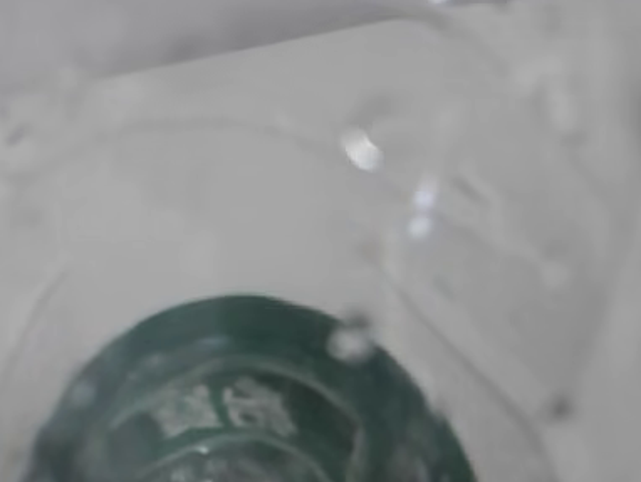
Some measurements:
- Roughly how much farther back than the point at (27,356) is the point at (603,333) in inches?
- 1.5 inches
- Kindly provide the distance between the point at (598,462) and the point at (27,356). Use inches.
- 5.6 inches
- Estimate depth: the point at (12,230). Use inches.
- 9.7 inches
